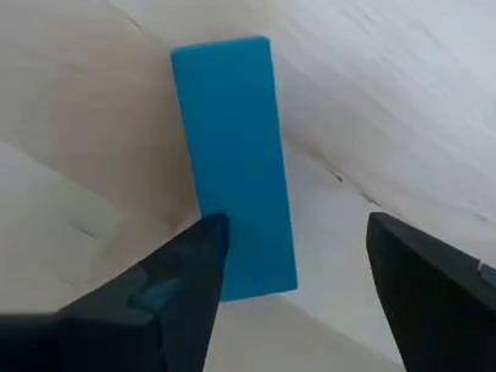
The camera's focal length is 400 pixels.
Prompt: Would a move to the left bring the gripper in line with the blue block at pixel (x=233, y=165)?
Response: yes

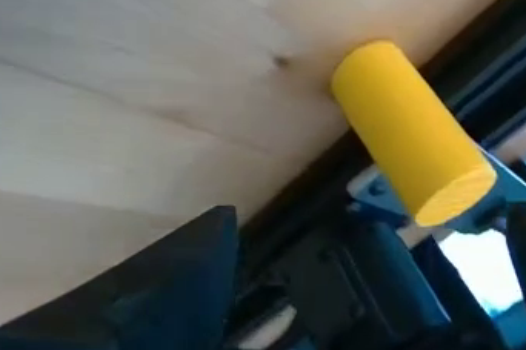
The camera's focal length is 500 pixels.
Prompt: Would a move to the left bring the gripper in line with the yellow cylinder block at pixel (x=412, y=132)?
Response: no

